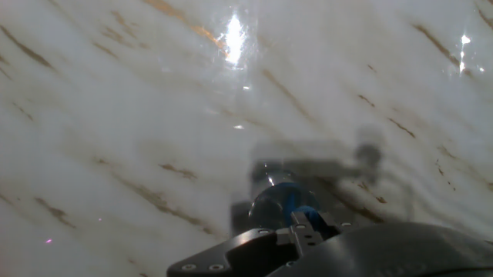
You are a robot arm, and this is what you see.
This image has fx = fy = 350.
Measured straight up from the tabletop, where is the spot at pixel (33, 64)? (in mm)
0
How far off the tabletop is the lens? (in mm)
394
